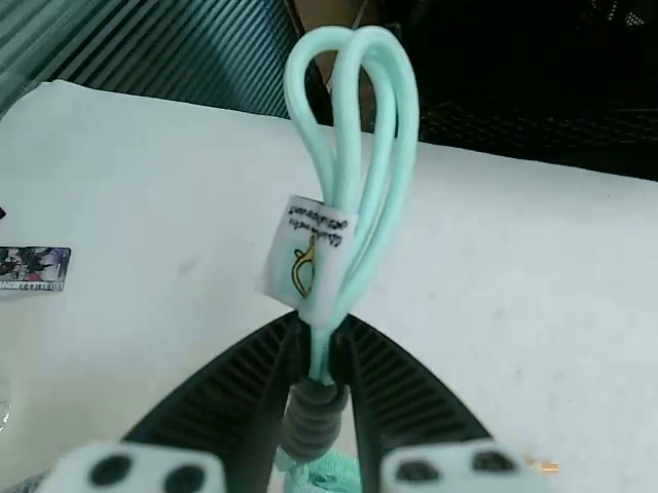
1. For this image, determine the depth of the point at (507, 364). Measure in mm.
Approximately 379 millimeters.
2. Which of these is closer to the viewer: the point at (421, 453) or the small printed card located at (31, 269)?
The point at (421, 453), by the look of it.
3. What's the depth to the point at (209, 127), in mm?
I'd estimate 587 millimeters.
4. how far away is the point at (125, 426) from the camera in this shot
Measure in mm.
Roughly 399 millimeters.
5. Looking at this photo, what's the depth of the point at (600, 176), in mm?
Around 458 millimeters.
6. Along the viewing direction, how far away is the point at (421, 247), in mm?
447 millimeters, roughly.
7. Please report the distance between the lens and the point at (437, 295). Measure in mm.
I'd say 418 millimeters.
